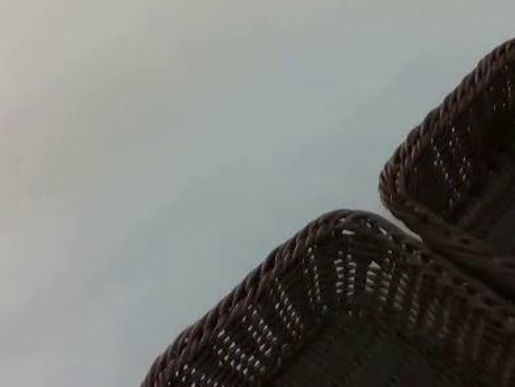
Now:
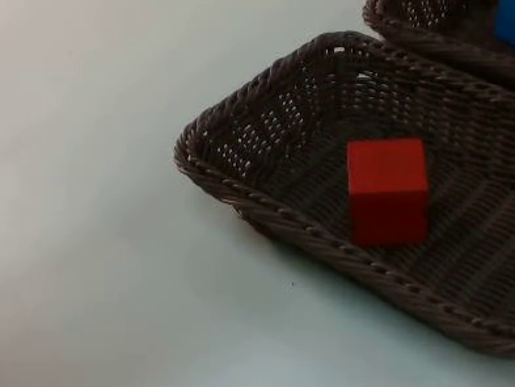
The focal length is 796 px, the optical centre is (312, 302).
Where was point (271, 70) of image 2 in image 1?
[263, 272]
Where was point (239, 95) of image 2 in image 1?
[221, 312]
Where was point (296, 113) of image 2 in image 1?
[292, 313]
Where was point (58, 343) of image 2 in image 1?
out of view
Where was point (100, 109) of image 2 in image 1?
[54, 255]
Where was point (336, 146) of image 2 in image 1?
[339, 354]
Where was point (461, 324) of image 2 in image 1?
out of view
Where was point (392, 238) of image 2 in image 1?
out of view
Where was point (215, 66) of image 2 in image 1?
[197, 193]
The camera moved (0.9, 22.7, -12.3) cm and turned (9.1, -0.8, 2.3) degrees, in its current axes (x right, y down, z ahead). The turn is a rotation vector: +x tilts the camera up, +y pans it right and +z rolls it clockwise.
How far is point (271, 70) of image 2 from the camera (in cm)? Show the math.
In image 1: (263, 272)
Lens distortion: small
Corrected for the turn = (263, 272) rotated by (-9.1, 0.8, -2.3) degrees = (275, 401)
Shift in y = 401 - 70 = 331 px
Pixels from centre = 401 - 302 = 99 px
Depth = (focal length * move down - pixels from centre * move ahead) / shift = (796 * 22.7 - 99 * (-12.3)) / 331 = (18069.2 - (-1217.7)) / 331 = 19286.9 / 331 = 58.3 cm
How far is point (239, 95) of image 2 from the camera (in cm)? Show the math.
In image 1: (221, 312)
Lens distortion: small
Corrected for the turn = (221, 312) rotated by (-9.1, 0.8, -2.3) degrees = (234, 443)
Shift in y = 443 - 95 = 348 px
Pixels from centre = 443 - 302 = 141 px
Depth = (focal length * move down - pixels from centre * move ahead) / shift = (796 * 22.7 - 141 * (-12.3)) / 348 = (18069.2 - (-1734.3)) / 348 = 19803.5 / 348 = 56.9 cm
